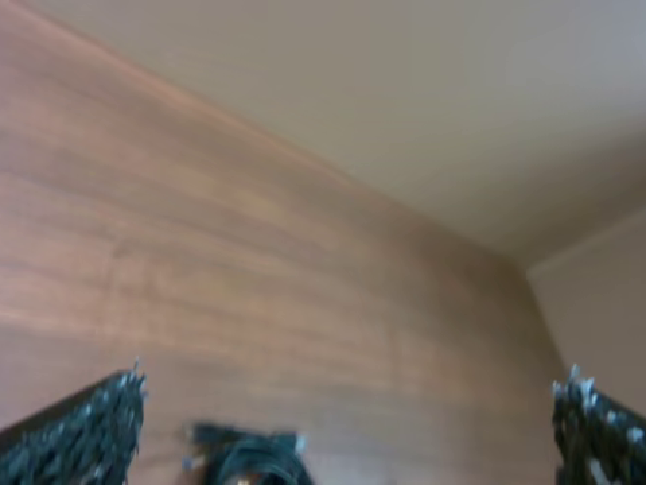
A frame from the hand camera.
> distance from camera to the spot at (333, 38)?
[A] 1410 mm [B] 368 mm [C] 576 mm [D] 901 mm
[C]
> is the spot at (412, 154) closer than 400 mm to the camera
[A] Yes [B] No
[B]
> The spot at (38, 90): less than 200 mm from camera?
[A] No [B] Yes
[A]
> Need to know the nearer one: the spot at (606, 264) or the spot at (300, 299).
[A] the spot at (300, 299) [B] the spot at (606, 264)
[A]
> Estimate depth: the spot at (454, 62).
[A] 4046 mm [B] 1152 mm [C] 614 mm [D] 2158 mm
[C]
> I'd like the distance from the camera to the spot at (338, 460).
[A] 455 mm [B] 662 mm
[A]
